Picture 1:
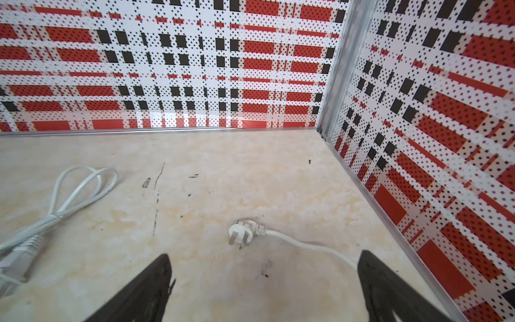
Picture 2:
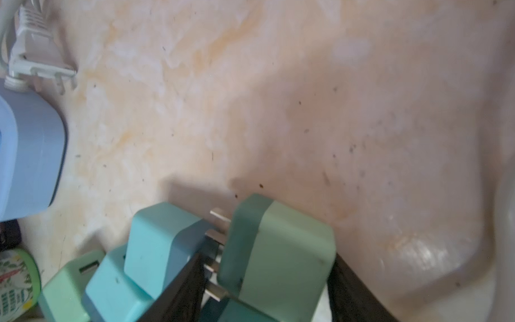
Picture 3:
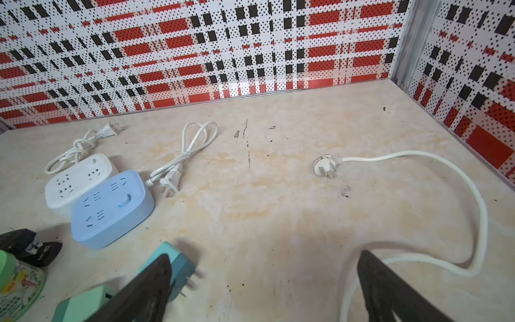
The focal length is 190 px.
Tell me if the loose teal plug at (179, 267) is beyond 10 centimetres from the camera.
yes
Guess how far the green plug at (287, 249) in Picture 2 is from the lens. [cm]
7.9 centimetres or so.
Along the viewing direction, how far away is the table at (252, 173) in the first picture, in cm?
36.0 centimetres from the camera.
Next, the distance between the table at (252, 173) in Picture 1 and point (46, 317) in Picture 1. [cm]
The distance is about 28.4 centimetres.
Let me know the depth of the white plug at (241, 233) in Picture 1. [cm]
Roughly 24.6 centimetres.
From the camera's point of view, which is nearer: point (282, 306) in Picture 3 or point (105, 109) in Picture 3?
Point (282, 306) in Picture 3 is in front.
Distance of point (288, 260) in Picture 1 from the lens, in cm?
24.6 centimetres or so.
